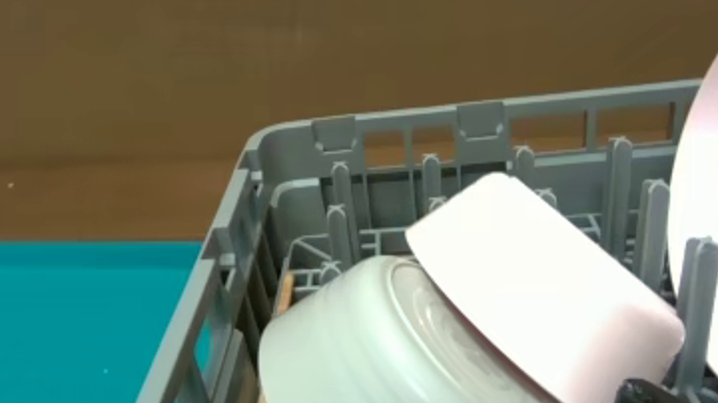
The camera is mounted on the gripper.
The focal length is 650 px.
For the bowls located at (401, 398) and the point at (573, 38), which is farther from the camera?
point at (573, 38)
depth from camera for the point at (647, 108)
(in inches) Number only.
16.5
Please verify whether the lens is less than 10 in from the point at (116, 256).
no
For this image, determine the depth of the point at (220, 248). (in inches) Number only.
12.6
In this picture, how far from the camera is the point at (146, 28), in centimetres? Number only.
60.2
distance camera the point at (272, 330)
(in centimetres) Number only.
22.7
